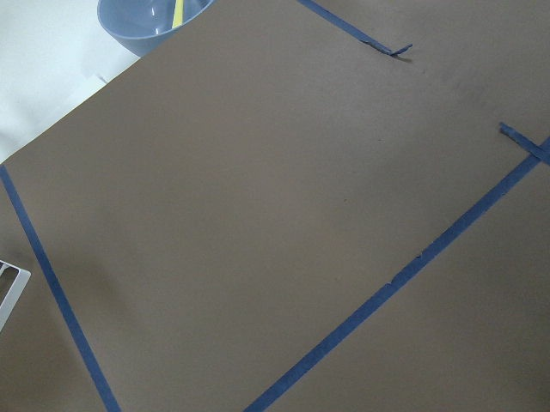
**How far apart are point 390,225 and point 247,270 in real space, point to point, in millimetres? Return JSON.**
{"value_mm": 127}

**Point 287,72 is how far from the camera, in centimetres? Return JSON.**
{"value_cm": 42.7}

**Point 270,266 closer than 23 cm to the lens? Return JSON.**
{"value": false}

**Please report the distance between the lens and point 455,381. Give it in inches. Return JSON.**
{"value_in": 10.9}

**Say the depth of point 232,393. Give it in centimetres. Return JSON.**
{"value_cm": 30.8}

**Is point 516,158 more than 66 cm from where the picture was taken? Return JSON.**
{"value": false}

